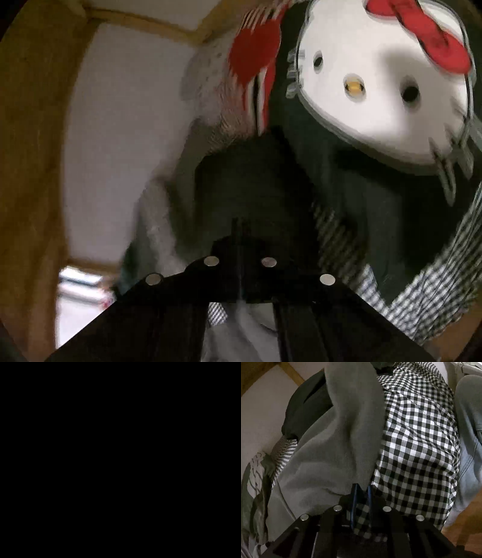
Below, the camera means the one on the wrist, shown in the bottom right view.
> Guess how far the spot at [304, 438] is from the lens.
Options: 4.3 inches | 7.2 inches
7.2 inches
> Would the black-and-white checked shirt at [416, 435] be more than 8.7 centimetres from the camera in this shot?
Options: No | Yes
Yes
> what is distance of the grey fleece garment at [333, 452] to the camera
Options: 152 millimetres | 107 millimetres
152 millimetres
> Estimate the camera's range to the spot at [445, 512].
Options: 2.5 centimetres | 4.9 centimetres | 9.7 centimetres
9.7 centimetres
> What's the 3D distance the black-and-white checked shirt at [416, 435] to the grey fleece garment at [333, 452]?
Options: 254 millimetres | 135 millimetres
135 millimetres
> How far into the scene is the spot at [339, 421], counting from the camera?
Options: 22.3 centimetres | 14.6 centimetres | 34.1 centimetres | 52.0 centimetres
14.6 centimetres
